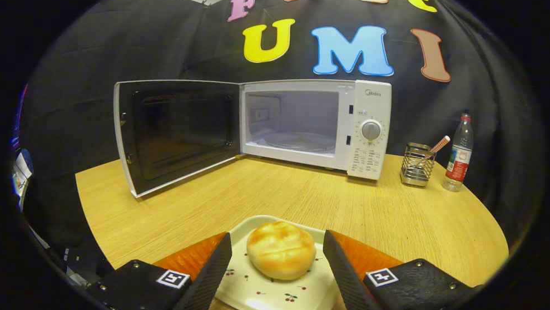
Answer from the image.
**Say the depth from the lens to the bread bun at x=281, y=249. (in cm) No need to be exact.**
14cm, roughly.

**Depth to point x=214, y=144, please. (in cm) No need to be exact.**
Roughly 44cm from the viewpoint.

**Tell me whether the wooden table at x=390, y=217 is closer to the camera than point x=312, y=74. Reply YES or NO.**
YES

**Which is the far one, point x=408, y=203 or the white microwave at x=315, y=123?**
The white microwave at x=315, y=123, I'd say.

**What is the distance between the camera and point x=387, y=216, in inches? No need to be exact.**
The camera is 9in from point x=387, y=216.

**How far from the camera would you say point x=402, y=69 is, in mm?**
Around 501mm.

